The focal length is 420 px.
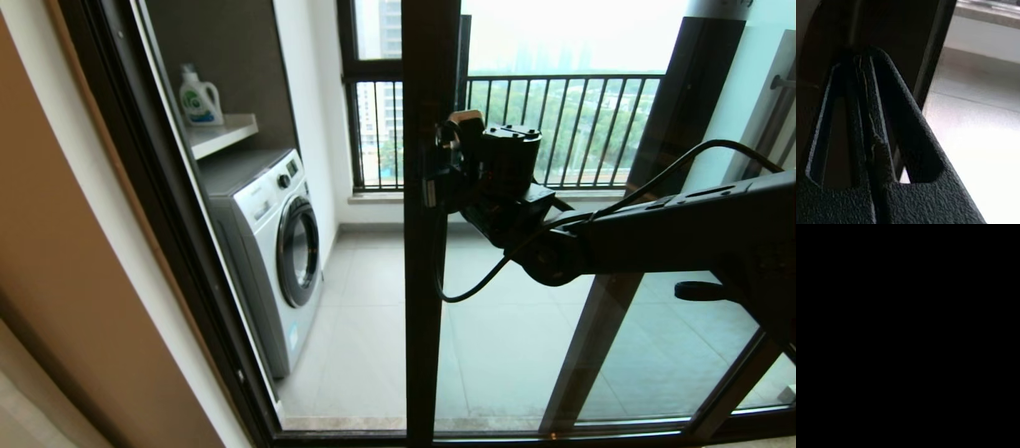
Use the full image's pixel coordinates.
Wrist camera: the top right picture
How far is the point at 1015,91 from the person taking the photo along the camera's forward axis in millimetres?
1956

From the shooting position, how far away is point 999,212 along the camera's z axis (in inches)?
58.43

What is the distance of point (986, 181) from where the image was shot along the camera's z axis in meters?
1.568

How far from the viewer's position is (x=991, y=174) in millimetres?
1599

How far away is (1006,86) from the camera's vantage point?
197.5cm
